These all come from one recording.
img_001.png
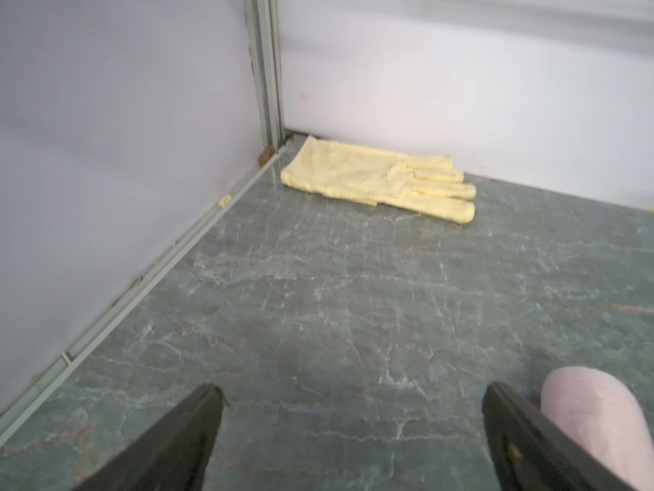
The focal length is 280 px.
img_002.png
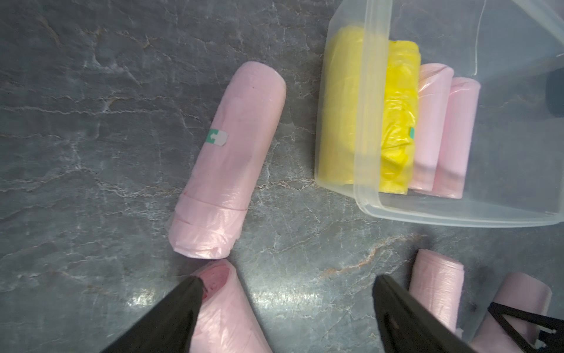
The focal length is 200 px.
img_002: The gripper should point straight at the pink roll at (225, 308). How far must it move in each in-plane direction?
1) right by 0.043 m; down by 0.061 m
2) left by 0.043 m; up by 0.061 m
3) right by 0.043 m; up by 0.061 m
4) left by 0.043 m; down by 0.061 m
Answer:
4
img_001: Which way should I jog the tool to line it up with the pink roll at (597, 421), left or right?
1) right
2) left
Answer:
1
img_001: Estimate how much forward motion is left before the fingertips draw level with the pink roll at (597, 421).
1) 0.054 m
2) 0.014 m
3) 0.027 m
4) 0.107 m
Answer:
3
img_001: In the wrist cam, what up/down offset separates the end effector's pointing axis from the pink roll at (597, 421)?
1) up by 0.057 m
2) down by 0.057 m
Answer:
2
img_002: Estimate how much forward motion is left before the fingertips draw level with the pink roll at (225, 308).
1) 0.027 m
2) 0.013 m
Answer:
1
